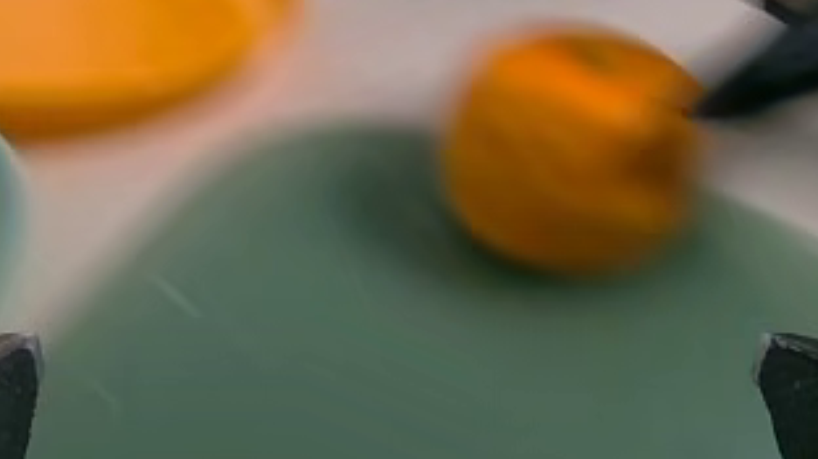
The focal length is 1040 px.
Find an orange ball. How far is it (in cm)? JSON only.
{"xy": [575, 137], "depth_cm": 25.5}
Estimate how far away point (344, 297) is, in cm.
27.2
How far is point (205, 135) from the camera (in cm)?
33.5
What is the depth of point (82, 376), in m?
0.242
